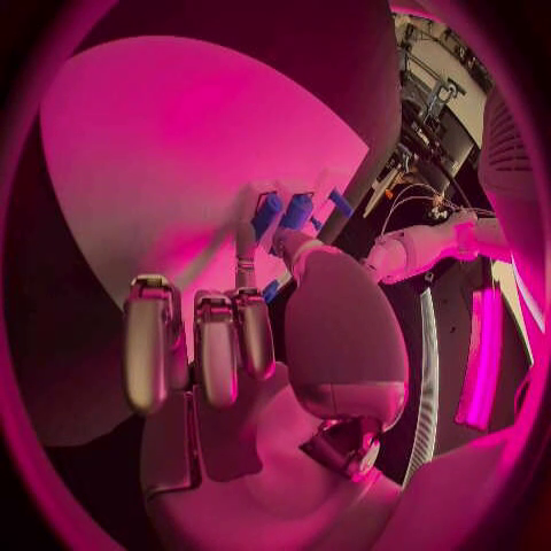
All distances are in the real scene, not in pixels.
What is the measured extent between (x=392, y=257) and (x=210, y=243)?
0.430m

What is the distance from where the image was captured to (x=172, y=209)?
7.8cm

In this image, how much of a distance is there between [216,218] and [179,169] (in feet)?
0.152

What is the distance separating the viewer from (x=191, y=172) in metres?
0.072

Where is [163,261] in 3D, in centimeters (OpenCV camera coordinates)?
(-7.8, -0.8, 9.5)

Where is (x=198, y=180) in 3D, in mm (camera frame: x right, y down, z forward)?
(-44, -45, 79)

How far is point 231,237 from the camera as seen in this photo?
0.139 metres

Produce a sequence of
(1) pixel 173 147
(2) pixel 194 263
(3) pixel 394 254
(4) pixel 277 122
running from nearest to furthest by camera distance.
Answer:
(1) pixel 173 147
(4) pixel 277 122
(2) pixel 194 263
(3) pixel 394 254

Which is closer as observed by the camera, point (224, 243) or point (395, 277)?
point (224, 243)

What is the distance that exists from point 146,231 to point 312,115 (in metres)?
0.142

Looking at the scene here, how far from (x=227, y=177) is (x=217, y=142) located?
23 mm

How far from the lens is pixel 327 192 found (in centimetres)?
21.7

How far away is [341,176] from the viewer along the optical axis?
223 mm

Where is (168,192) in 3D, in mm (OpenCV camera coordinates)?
(-57, -37, 69)

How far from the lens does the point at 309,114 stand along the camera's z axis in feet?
0.320

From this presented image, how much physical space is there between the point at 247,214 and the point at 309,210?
0.059 metres

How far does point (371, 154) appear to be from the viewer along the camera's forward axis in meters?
0.269

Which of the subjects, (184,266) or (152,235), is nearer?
(152,235)

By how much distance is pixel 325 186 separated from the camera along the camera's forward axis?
0.194m

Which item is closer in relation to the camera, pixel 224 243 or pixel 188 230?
pixel 188 230

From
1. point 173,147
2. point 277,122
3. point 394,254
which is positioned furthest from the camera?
point 394,254

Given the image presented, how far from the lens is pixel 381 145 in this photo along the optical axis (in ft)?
0.922

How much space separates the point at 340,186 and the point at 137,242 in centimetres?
29.6
